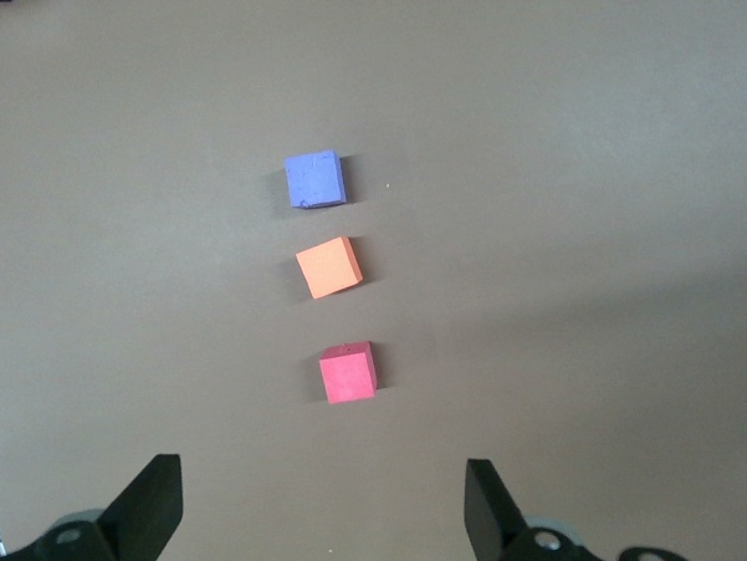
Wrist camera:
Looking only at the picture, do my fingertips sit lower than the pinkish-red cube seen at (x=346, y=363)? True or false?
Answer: True
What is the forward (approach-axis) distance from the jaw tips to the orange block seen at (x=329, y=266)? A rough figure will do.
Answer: 42 centimeters
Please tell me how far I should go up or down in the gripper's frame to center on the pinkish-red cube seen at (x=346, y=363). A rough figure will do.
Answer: Down: 5 centimeters
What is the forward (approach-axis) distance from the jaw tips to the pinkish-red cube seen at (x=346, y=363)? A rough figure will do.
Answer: 44 centimeters
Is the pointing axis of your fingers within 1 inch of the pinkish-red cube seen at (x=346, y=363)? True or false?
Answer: False
